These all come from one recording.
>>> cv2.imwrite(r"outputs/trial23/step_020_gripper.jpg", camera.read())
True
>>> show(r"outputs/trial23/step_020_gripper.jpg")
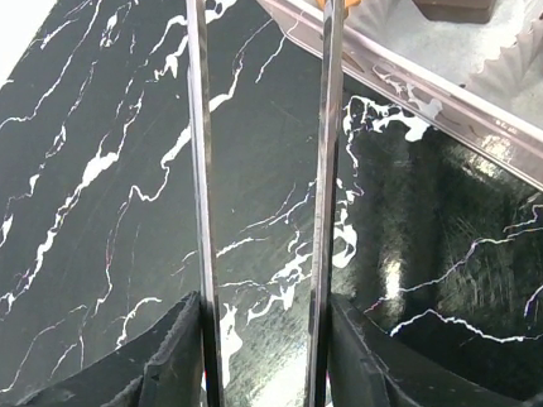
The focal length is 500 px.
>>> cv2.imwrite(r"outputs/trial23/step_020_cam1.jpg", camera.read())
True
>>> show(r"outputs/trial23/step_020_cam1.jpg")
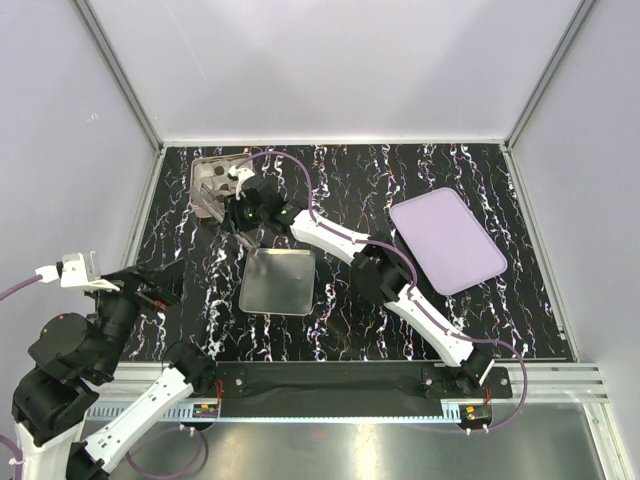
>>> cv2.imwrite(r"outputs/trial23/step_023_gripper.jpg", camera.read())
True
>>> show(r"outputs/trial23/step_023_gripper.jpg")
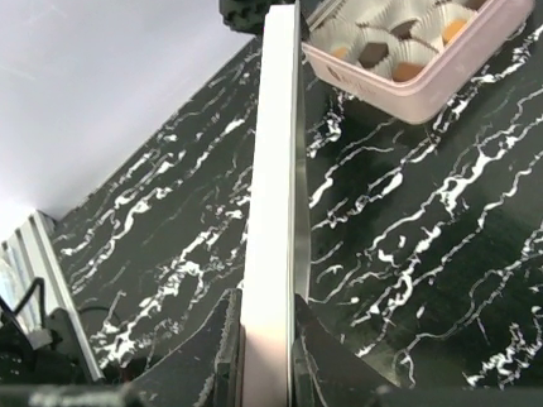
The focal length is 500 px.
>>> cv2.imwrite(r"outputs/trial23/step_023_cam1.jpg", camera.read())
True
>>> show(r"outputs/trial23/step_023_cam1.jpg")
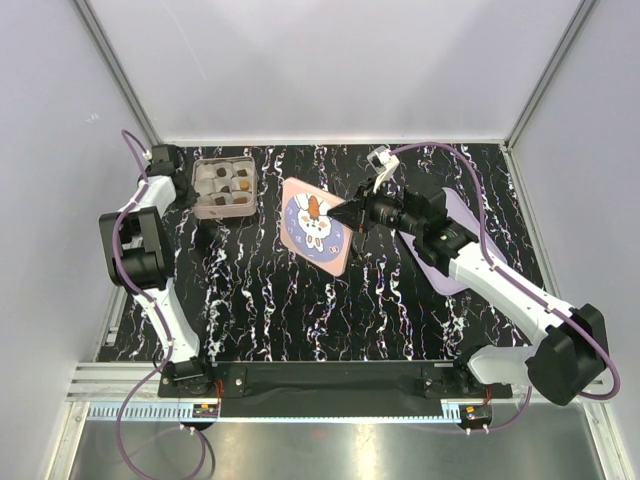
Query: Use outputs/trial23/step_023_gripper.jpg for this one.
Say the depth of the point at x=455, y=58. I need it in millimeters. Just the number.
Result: 478
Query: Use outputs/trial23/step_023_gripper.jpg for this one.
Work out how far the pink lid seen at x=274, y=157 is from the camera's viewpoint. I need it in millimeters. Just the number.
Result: 139
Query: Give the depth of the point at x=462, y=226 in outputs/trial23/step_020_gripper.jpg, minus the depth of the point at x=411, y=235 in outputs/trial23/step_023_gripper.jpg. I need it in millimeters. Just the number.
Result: -266
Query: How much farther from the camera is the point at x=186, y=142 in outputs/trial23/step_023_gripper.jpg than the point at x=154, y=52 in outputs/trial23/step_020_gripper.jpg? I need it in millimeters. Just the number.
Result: 400
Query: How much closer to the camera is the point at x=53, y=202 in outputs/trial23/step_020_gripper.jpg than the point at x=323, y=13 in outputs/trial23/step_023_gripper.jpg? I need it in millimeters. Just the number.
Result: 305
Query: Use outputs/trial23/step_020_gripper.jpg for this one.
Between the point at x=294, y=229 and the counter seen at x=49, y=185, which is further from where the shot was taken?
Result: counter seen at x=49, y=185
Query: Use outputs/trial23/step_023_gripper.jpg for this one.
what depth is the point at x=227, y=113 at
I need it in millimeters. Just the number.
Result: 657
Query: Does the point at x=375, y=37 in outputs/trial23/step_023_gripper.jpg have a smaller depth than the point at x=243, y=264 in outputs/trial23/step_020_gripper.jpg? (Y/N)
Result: N
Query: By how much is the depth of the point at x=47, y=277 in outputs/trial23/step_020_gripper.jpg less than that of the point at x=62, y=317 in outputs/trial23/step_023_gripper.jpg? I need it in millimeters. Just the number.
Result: 320
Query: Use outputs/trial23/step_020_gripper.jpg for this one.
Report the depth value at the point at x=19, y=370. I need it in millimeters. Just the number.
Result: 276
